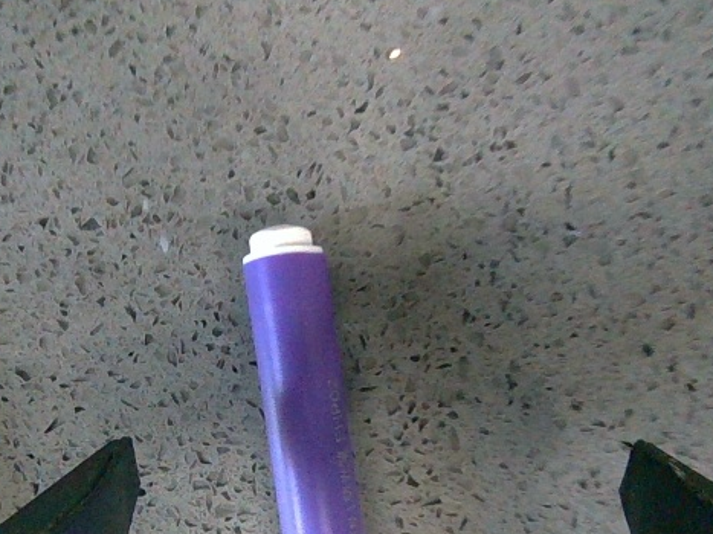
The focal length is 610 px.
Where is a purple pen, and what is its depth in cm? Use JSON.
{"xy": [286, 273], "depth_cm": 10.7}
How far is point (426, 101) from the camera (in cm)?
11.9
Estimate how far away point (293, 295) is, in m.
0.108
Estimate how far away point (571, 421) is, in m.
0.117
